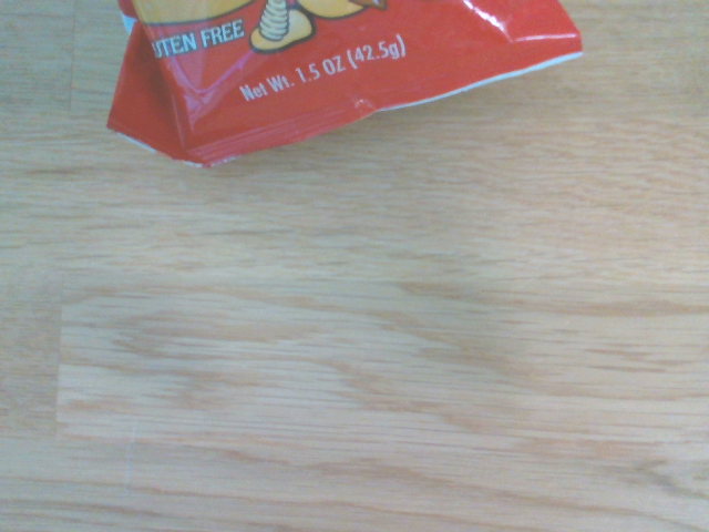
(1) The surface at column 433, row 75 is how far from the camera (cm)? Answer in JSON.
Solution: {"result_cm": 18}
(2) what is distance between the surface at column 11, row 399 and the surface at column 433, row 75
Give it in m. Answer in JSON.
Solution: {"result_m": 0.16}
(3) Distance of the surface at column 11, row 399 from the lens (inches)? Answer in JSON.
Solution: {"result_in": 8}
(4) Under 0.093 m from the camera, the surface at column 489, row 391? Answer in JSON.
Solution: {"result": false}
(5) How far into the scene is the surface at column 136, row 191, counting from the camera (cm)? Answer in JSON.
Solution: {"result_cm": 21}
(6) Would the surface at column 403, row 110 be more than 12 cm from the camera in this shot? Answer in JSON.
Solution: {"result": true}
